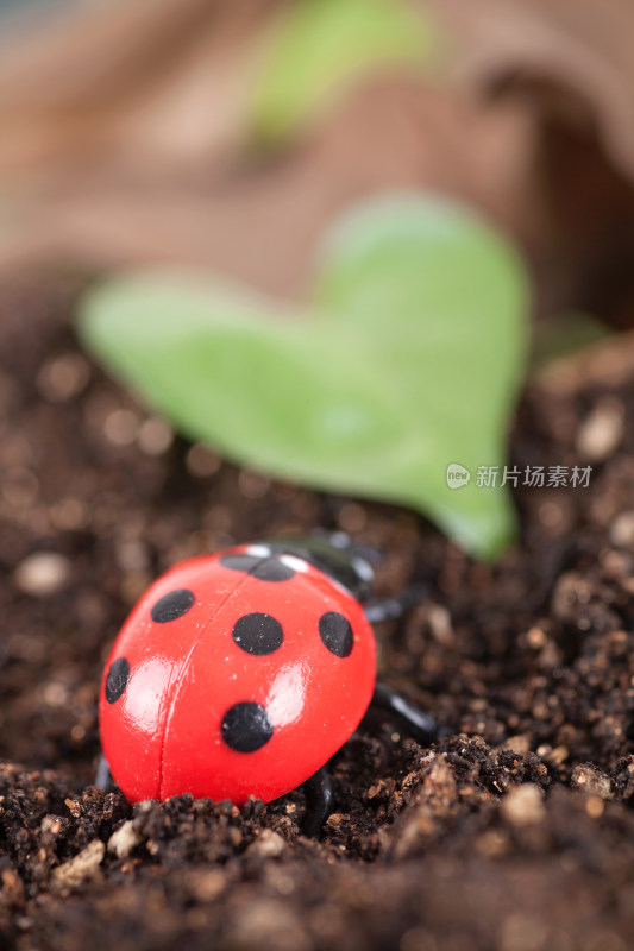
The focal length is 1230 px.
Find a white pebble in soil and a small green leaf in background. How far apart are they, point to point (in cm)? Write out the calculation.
White pebble in soil: pixel (601, 430), depth ≈ 5.9 cm
Small green leaf in background: pixel (344, 363), depth ≈ 6.1 cm
Gap in the image plane ≈ 1.3 cm
Depth gap = 6.1 - 5.9 = 0.2 cm
Straight-line distance = √(gap in the image plane² + depth gap²) = √(1.3² + 0.2²) = 1.3 cm
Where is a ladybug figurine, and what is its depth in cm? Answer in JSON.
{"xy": [246, 676], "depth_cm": 4.4}
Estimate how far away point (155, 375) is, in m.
0.059
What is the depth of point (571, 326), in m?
0.071
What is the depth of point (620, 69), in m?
0.066
